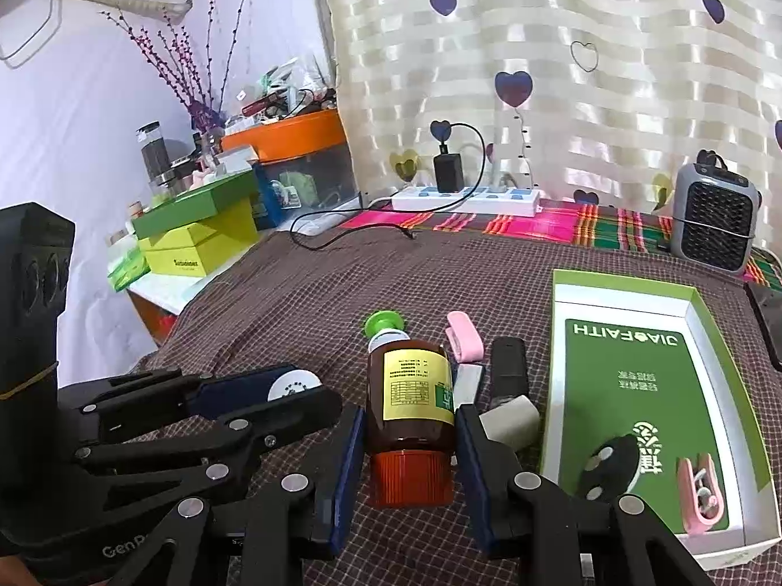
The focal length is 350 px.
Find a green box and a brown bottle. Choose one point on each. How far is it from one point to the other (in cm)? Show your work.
Green box: pixel (210, 200), depth ≈ 46.1 cm
Brown bottle: pixel (409, 439), depth ≈ 10.3 cm
Gap in the image plane ≈ 38.5 cm
Depth gap = 46.1 − 10.3 = 35.8 cm
Straight-line distance = √(gap in the image plane² + depth gap²) = √(38.5² + 35.8²) = 52.6 cm
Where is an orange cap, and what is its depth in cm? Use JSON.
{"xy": [416, 477], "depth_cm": 10.0}
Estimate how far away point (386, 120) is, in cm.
61.6
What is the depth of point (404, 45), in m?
0.497
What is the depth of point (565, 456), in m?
0.186
